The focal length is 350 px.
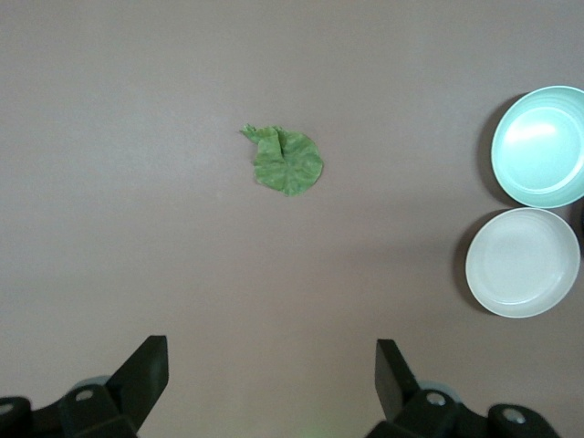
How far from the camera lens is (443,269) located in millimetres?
635

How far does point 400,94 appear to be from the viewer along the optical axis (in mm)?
588

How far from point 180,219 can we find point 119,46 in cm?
29.8

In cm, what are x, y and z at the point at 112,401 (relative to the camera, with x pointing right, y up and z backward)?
(-5.6, -5.5, -10.8)

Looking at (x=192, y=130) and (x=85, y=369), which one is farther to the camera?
(x=85, y=369)

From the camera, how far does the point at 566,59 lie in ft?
1.908

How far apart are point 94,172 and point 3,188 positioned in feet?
0.532

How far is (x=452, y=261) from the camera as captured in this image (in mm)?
633

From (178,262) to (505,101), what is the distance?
2.060 ft

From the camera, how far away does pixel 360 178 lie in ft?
1.998

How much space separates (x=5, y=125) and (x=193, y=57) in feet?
1.108

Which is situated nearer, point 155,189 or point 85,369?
point 155,189

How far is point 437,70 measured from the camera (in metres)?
0.582

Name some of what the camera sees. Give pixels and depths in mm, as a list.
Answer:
- lettuce [287, 162]: 596 mm
- mint-green plate [541, 145]: 596 mm
- beige plate [522, 264]: 625 mm

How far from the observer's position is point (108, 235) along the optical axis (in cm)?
62.1

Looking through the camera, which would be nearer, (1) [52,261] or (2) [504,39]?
(2) [504,39]

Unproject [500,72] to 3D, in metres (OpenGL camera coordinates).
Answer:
(0.342, 0.250, -0.583)

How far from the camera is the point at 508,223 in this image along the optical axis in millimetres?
615
